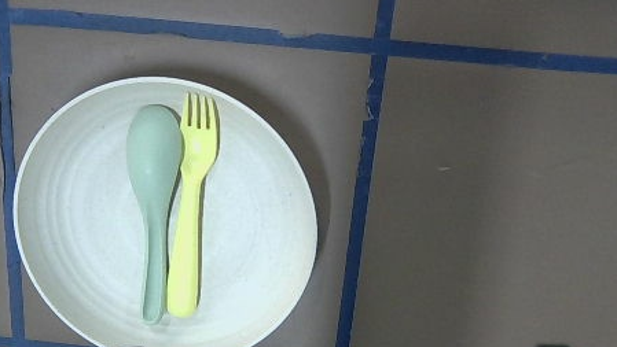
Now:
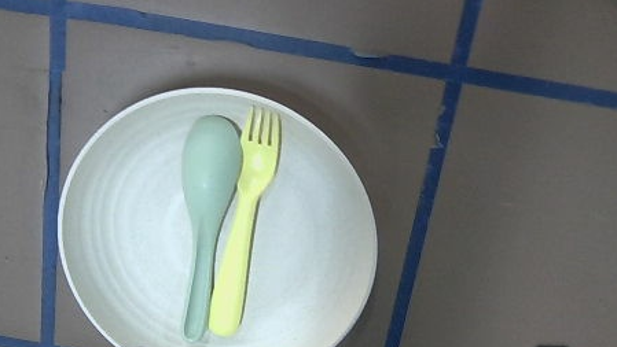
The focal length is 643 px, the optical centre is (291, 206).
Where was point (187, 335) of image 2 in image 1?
[146, 318]
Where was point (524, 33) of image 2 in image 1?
[440, 3]
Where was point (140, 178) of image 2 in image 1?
[91, 171]
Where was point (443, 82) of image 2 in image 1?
[369, 56]
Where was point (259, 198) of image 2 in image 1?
[203, 180]
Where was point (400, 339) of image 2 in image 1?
[355, 310]
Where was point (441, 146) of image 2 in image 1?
[373, 117]
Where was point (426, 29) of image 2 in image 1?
[347, 7]
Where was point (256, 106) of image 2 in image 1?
[191, 92]
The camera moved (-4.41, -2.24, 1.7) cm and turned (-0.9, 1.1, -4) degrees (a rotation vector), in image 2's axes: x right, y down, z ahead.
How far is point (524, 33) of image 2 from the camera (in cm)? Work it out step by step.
Same point in image 1: (440, 3)
Lens distortion: small
Corrected for the turn = (440, 3) rotated by (0.9, -1.1, 4) degrees = (442, 3)
Parallax in x = 442 - 524 = -82 px
Pixels from centre = 442 - 291 = 151 px
Depth = (focal length × move right - pixels from centre × move ahead) / parallax = (643 × (-4.41) - 151 × 1.7) / (-82) = (-2835.63 - 256.7) / (-82) = -3092.33 / (-82) = 37.7 cm
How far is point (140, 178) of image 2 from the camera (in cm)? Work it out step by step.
Same point in image 1: (91, 171)
Lens distortion: small
Corrected for the turn = (91, 171) rotated by (0.9, -1.1, 4) degrees = (80, 146)
Parallax in x = 80 - 140 = -60 px
Pixels from centre = 80 - 291 = -211 px
Depth = (focal length × move right - pixels from centre × move ahead) / parallax = (643 × (-4.41) - (-211) × 1.7) / (-60) = (-2835.63 - (-358.7)) / (-60) = -2476.93 / (-60) = 41.3 cm
